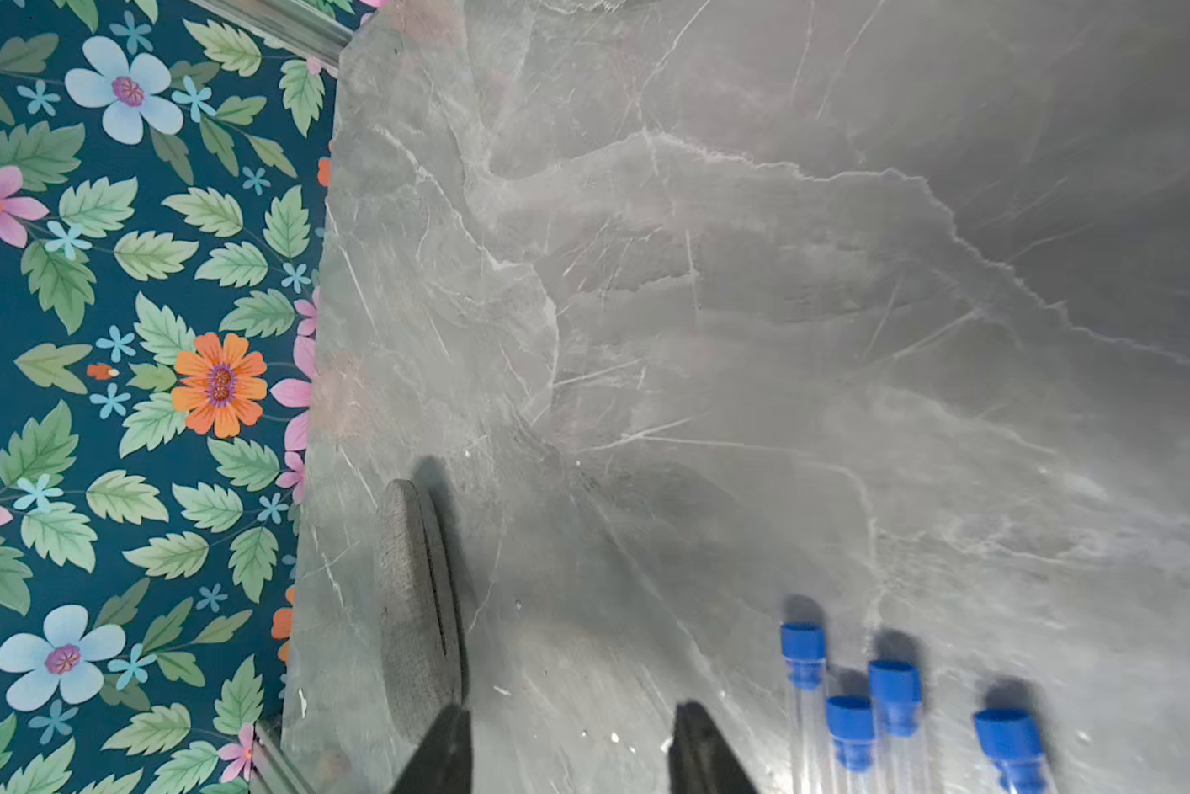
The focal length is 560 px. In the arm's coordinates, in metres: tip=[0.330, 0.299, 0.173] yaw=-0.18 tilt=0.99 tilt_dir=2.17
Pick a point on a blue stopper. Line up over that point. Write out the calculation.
Blue stopper: pixel (1008, 732)
Going straight down, the gripper lands at: (885, 622)
Gap right in the image ≈ 0.035 m
Gap up in the image ≈ -0.024 m
Image right, in the arm's axes = (cos(yaw), sin(yaw)) = (cos(-0.18), sin(-0.18)) = (0.984, -0.179)
Image up, in the arm's axes = (-sin(yaw), cos(yaw)) = (0.179, 0.984)
Move = gap right × image right + gap up × image up = 0.035 × (0.984, -0.179) + (-0.024) × (0.179, 0.984) = (0.030, -0.030) m
New position = tip + move = (0.330, 0.299) + (0.030, -0.030) = (0.360, 0.269) m
Distance to move = √(0.030² + (-0.030)²) = 0.042 m
Lined up to begin with (within 0.02 m)? 0.042 ≥ 0.02, so no
